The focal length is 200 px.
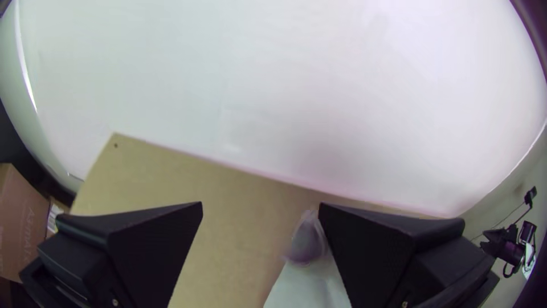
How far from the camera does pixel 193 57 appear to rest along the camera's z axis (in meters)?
0.209

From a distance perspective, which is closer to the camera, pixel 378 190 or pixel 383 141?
pixel 383 141

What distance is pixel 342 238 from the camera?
8.0 centimetres

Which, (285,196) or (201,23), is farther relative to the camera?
(285,196)

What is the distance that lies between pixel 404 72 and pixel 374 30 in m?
0.075

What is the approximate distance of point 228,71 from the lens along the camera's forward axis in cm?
22.4

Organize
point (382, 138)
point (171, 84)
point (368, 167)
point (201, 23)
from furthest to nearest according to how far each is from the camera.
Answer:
1. point (368, 167)
2. point (382, 138)
3. point (171, 84)
4. point (201, 23)

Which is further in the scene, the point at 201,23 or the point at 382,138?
the point at 382,138

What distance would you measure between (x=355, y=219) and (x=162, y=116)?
0.301 m

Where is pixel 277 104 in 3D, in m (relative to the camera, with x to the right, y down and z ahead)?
(0.022, -0.069, 0.256)

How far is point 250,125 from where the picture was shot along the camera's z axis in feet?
0.938

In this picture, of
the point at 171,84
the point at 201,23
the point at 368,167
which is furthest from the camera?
the point at 368,167

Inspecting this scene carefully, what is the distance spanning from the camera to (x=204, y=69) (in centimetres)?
22.2

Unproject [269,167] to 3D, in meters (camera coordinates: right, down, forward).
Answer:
(0.014, 0.020, 0.354)

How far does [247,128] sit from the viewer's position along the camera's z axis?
0.955ft

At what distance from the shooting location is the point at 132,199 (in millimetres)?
252

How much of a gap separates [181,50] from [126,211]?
24.0 centimetres

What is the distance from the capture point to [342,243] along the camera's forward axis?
79 mm

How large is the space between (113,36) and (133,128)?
173 millimetres

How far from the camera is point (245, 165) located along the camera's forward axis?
35.4 centimetres

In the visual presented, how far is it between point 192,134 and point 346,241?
28.4 cm

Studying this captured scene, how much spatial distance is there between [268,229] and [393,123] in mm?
262

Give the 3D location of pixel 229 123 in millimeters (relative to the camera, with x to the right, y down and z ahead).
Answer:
(-47, -49, 287)
